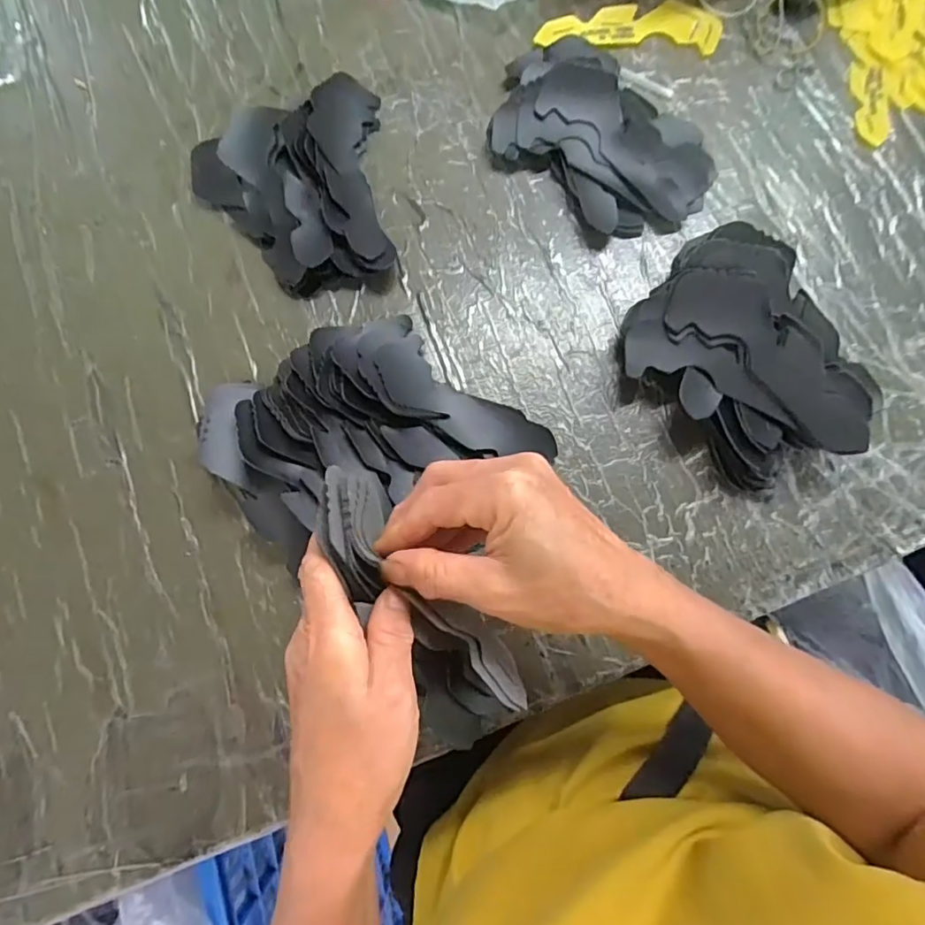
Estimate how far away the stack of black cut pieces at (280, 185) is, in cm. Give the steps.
Edge pixels: (334, 73), (334, 290)
Real size ≈ 16.5 cm
Size in pixels = 290 - 73 = 217 px
Focal length ≈ 560 px
Depth = focal length × real size / size in pixels = 560 × 16.5 / 217 = 42.6 cm
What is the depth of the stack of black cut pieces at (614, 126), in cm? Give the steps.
Edge pixels: (506, 73), (702, 207)
Real size ≈ 17.9 cm
Size in pixels = √((702 - 506)² + (207 - 73)²) = 237 px
Depth = focal length × real size / size in pixels = 560 × 17.9 / 237 = 42.3 cm
